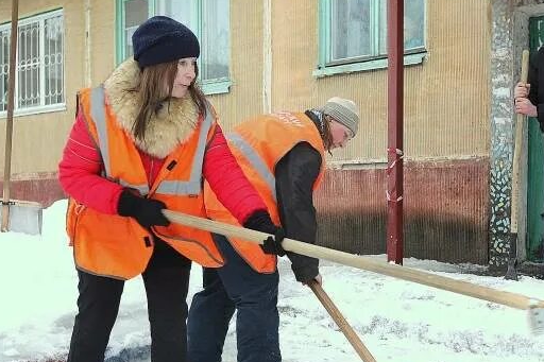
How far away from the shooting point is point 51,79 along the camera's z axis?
11644mm

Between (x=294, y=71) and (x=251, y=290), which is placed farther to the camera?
(x=294, y=71)

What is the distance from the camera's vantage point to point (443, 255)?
6.75m

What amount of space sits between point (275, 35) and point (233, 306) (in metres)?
5.45

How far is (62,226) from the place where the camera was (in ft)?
30.4

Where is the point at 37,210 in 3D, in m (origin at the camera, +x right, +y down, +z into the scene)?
(-2.61, 0.34, 8.34)

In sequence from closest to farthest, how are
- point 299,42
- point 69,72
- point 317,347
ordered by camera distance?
point 317,347
point 299,42
point 69,72

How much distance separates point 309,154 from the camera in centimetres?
312

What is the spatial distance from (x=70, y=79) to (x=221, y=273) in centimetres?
861

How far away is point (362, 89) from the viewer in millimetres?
7564

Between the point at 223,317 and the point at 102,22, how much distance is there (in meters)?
8.05

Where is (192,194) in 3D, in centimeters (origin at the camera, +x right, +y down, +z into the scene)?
(-28, 5, 263)

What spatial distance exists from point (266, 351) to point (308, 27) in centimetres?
553

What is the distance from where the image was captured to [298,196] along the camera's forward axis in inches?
122

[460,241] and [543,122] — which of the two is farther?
[460,241]

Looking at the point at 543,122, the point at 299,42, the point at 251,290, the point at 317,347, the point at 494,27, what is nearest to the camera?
the point at 251,290

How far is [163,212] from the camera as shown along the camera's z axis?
8.13 ft

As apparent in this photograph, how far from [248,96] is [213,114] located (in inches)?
241

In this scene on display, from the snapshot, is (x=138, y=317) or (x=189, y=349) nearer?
(x=189, y=349)

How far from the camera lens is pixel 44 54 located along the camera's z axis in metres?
11.8

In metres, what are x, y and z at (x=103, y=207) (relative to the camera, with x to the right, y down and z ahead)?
(-0.55, 0.09, 2.43)

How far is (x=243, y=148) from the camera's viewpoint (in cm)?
319

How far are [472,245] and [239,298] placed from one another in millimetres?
3858
